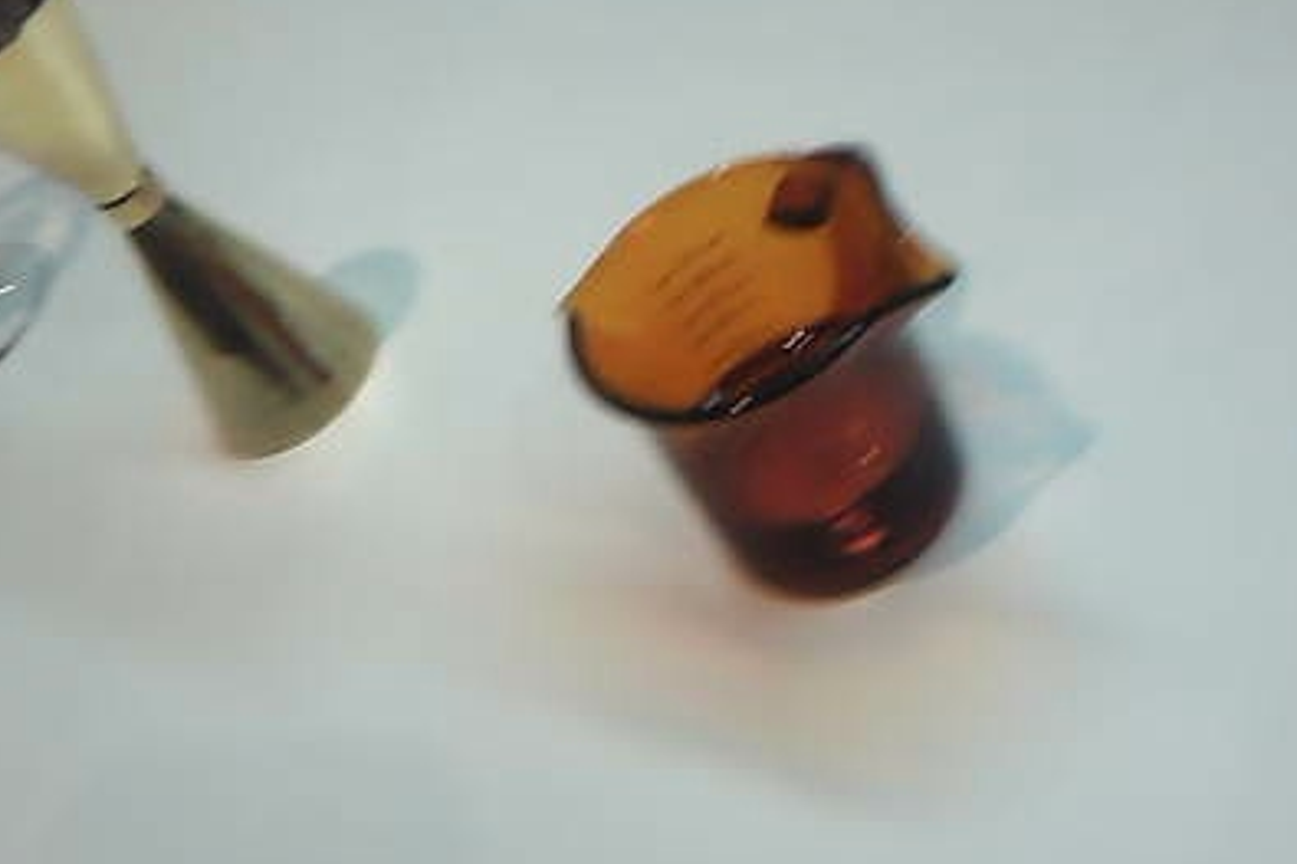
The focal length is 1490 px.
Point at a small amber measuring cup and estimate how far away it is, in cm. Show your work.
Position in the image: (743, 313)
Opposite edges: (663, 197), (945, 522)
Apparent size = sqrt((945 - 663)**2 + (522 - 197)**2) = 430 px
True size ~ 7.8 cm
Depth = focal length * true size / apparent size = 1490 * 7.8 / 430 = 27.0 cm
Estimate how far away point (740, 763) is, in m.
0.27
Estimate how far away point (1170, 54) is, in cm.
32.1
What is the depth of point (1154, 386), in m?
0.27
